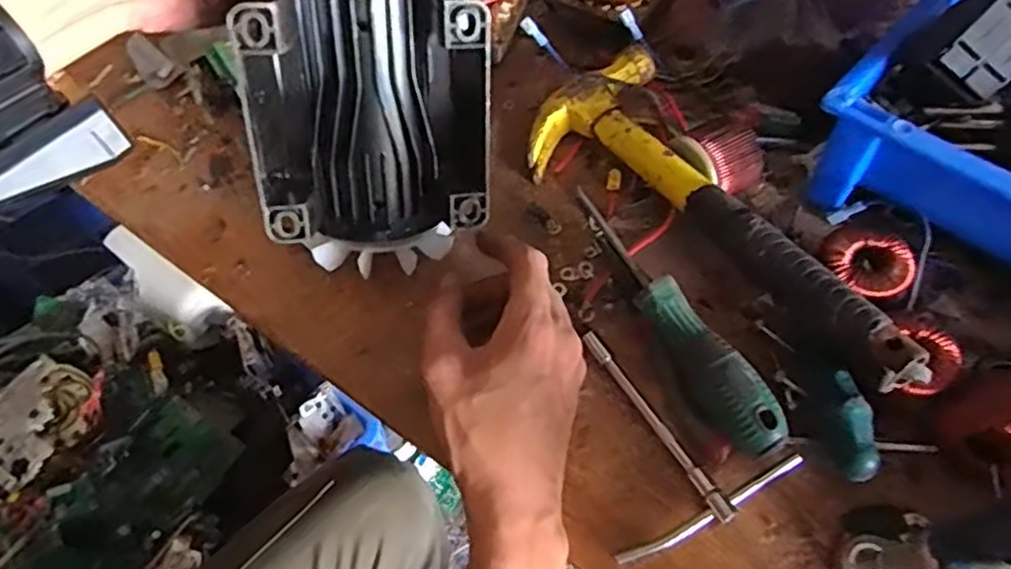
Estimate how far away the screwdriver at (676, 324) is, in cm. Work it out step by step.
Edges: (576, 196), (789, 429)
Real size parallel to the image plane: about 18.3 cm
Size in pixels = sqrt((789 - 576)^2 + (429 - 196)^2) = 316 px
Focal length: about 680 px
Depth = focal length * real size / size in pixels = 680 * 18.3 / 316 = 39.4 cm
